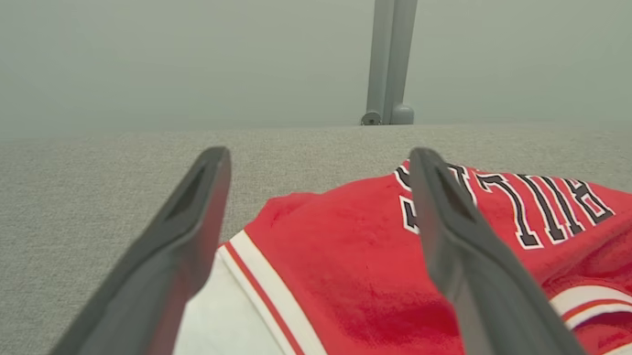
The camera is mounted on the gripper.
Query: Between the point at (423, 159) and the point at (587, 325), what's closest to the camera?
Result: point at (423, 159)
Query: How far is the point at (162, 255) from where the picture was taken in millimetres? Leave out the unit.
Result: 75
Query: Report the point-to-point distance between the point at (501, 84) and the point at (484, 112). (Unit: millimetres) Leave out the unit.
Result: 57
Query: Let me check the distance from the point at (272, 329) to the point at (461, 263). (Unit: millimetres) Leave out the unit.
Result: 160
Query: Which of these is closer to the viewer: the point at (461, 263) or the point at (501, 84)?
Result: point at (461, 263)
